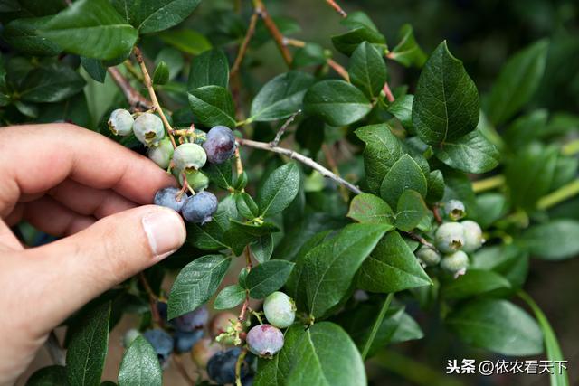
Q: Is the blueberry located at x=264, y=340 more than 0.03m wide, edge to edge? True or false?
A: False
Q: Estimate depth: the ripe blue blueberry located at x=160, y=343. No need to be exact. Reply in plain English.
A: It's roughly 0.39m from the lens.
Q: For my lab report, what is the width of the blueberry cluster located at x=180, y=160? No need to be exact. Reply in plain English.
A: That'd be about 0.04m.
